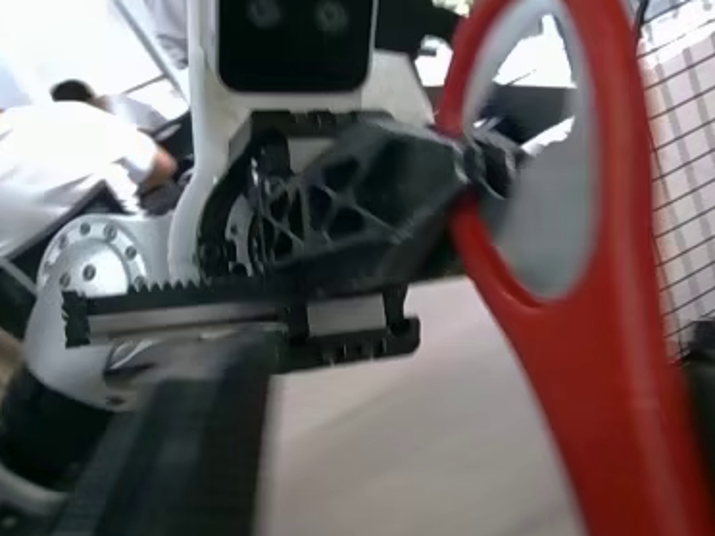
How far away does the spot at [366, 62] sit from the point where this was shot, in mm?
194mm
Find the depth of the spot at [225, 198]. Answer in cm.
19.1cm
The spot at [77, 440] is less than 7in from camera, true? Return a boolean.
False
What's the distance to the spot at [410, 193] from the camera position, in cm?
11.3cm
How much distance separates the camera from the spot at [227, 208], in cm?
19.2cm
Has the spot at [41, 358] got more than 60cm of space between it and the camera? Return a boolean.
False
